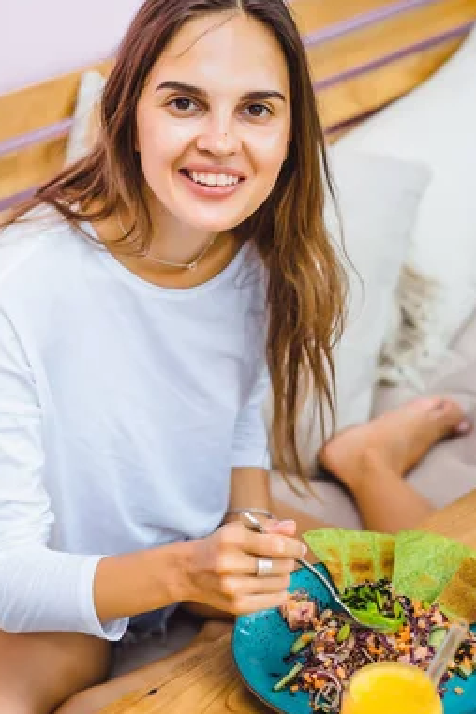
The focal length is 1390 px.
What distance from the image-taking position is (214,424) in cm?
165

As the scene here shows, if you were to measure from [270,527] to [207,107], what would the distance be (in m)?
0.42

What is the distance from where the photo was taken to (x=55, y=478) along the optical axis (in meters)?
1.55

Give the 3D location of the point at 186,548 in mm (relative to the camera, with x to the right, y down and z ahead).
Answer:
(-46, 171, 1252)

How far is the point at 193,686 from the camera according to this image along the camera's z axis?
1.23 meters

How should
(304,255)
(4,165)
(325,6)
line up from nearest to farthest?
(304,255)
(4,165)
(325,6)

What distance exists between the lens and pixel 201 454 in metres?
1.66

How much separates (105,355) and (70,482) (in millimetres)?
157

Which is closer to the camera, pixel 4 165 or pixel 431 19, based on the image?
pixel 4 165

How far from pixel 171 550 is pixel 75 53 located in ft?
3.70

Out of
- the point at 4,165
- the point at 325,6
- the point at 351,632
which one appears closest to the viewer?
the point at 351,632

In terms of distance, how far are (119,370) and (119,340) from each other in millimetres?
35

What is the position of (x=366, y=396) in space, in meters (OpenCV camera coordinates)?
(0.19, 0.06, 2.10)

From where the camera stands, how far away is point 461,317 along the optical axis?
231 centimetres

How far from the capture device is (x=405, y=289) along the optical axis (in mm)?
2287

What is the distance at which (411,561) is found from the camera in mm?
1338

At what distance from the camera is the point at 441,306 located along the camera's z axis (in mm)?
2281

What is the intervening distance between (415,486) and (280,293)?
0.48m

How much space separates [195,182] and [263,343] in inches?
13.3

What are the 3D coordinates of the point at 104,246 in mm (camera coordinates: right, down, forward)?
(-143, -118, 1479)

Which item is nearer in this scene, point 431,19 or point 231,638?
point 231,638

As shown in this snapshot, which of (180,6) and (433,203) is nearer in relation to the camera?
(180,6)

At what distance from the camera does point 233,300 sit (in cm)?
160
